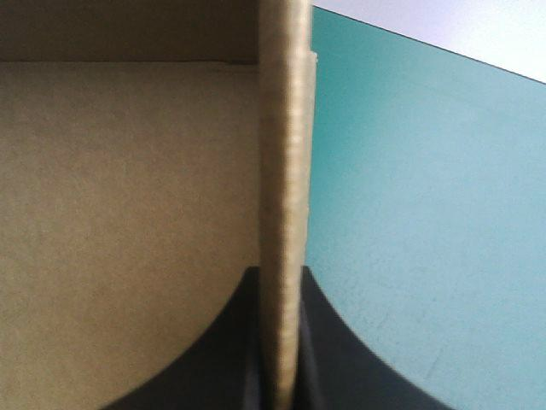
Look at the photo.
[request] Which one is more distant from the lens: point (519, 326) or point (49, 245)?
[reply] Point (519, 326), by depth.
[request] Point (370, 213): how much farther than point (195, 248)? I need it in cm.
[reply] Estimated 20.6 centimetres.
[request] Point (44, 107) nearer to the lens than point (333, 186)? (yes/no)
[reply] yes
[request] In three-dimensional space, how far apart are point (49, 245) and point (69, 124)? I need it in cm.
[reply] Looks like 5.0 centimetres.
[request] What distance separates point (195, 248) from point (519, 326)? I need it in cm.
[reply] My estimate is 28.7 centimetres.
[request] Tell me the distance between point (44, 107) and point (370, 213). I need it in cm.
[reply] Somewhere around 28.2 centimetres.
